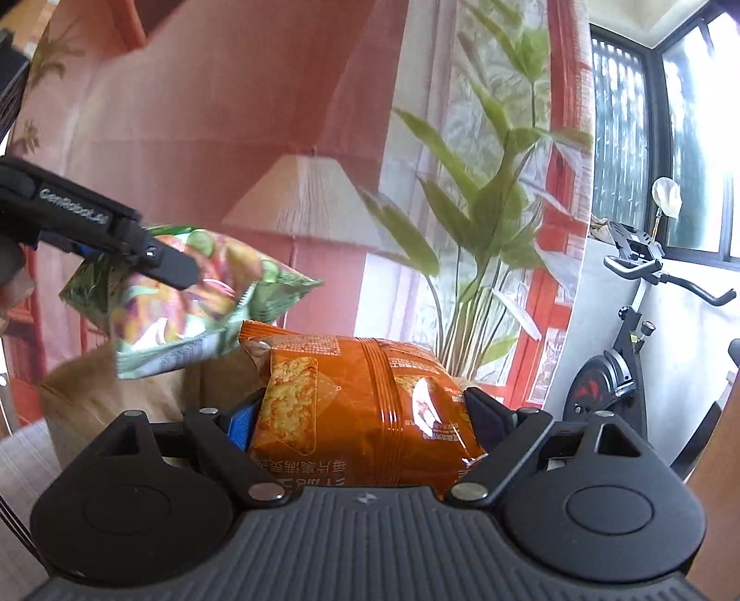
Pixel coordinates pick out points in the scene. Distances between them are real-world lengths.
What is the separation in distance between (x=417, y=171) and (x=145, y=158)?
432mm

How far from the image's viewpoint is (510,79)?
45.1 centimetres

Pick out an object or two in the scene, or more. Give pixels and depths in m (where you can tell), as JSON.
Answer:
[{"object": "exercise bike", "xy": [648, 323], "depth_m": 0.853}, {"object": "cardboard box", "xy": [107, 388]}, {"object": "orange snack bag", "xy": [365, 407], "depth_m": 0.109}, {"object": "checked tablecloth", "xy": [18, 462]}, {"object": "green snack bag", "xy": [184, 301]}]

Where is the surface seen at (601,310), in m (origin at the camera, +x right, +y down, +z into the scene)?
(1.093, 0.015, 1.331)

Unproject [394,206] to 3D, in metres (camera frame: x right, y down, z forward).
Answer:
(0.043, -0.147, 0.489)

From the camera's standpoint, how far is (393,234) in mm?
499

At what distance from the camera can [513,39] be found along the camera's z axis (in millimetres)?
431

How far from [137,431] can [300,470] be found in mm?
50

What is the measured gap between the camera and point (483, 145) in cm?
47.6

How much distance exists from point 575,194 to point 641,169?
146.3 cm

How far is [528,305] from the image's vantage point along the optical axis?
53.9cm

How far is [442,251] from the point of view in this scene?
51.1cm

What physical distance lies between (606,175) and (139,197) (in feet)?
6.407

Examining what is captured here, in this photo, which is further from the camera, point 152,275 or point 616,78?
point 616,78

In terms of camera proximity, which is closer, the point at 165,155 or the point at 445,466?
the point at 445,466

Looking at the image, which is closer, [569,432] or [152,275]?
[569,432]

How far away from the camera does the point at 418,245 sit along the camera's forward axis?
50.6 cm

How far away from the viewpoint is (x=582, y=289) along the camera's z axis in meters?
1.342
